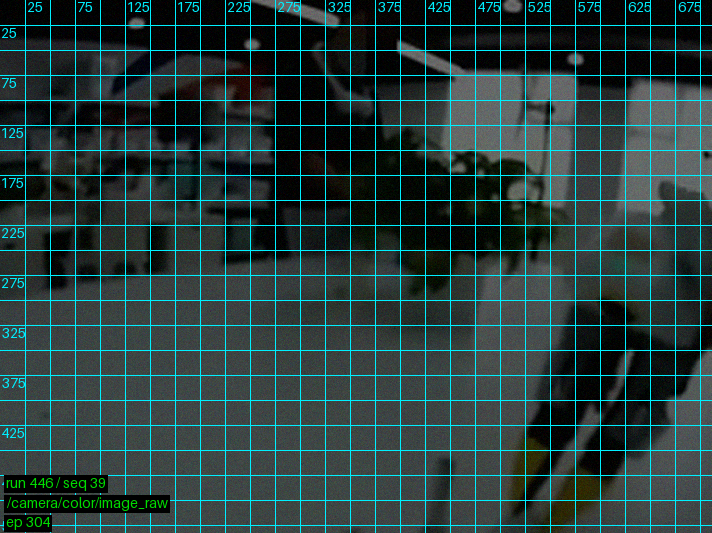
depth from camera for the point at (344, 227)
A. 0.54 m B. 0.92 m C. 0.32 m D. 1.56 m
D. 1.56 m
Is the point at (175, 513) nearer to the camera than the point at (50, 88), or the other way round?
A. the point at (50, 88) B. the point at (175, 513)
B. the point at (175, 513)
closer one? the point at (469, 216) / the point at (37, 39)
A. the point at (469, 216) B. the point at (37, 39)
A. the point at (469, 216)
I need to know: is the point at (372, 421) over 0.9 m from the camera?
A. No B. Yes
A. No
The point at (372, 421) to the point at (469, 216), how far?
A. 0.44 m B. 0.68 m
A. 0.44 m
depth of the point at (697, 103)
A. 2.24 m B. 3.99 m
B. 3.99 m
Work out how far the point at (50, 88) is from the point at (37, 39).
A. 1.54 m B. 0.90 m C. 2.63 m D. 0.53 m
D. 0.53 m
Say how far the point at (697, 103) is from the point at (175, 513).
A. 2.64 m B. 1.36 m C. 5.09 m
C. 5.09 m
